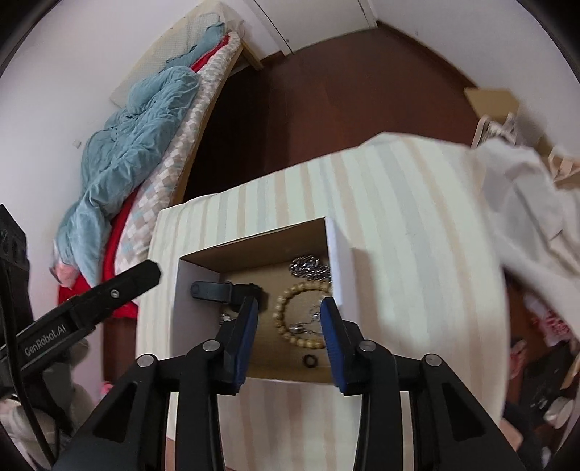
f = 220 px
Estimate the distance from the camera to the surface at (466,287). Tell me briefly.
Estimated at 15.2 cm.
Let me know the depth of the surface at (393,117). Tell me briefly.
About 78.3 cm from the camera.
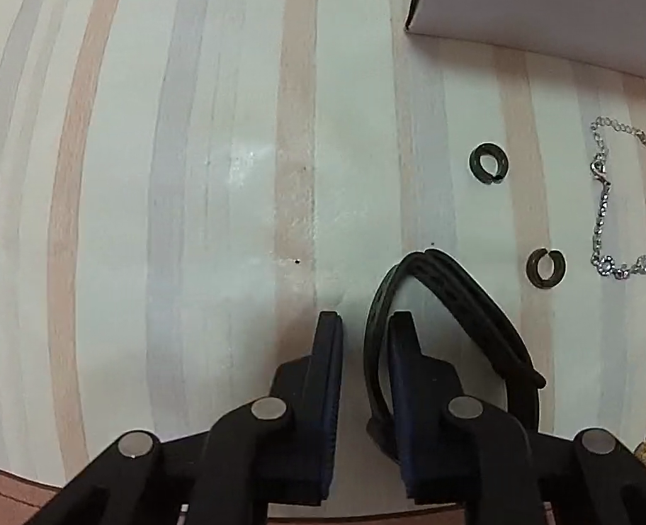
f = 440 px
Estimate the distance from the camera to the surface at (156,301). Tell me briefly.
Estimated at 13.3 cm.
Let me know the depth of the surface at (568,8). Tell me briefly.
About 11.0 cm from the camera.
